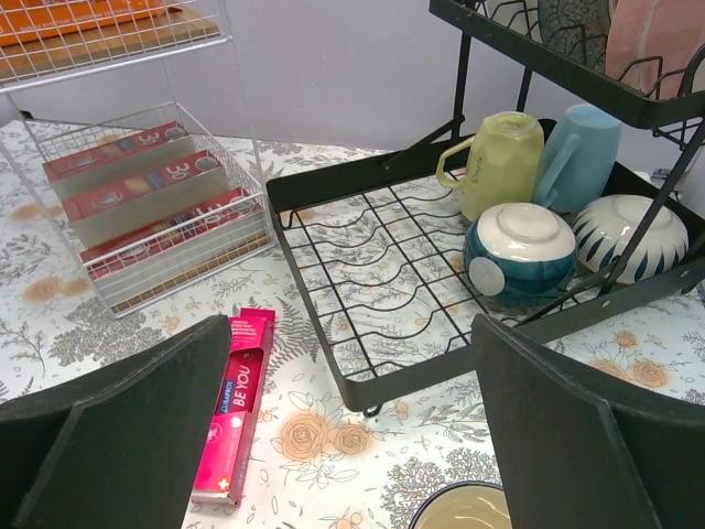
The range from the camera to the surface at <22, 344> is 44.6 cm.
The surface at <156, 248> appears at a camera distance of 46.1 cm.
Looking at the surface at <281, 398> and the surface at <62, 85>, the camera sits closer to the surface at <281, 398>.
